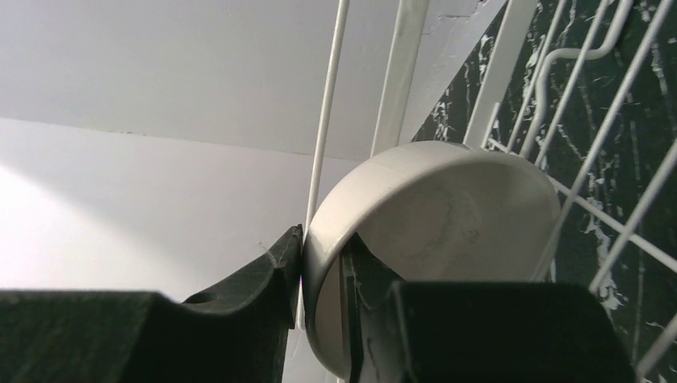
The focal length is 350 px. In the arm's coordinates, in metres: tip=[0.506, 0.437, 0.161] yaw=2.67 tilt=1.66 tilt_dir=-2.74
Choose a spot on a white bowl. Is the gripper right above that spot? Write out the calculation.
White bowl: pixel (447, 215)
Where the gripper would land: (620, 271)
Offset right in the image ≈ 0.012 m (as if seen from straight overhead; perspective puts the point's pixel left of the landing spot)
Offset up in the image ≈ 0.018 m
Image right, in the arm's axes = (cos(yaw), sin(yaw)) = (cos(2.67), sin(2.67)) = (-0.891, 0.454)
Image up, in the arm's axes = (-sin(yaw), cos(yaw)) = (-0.454, -0.891)
Move = offset right * image right + offset up * image up = 0.012 * (-0.891, 0.454) + 0.018 * (-0.454, -0.891) = (-0.019, -0.011) m
Target = tip + move = (0.506, 0.437) + (-0.019, -0.011) = (0.487, 0.426) m
Length of the move = sqrt((-0.019)^2 + (-0.011)^2) = 0.022 m
Lined up (within 0.02 m)? 0.022 >= 0.02, so no
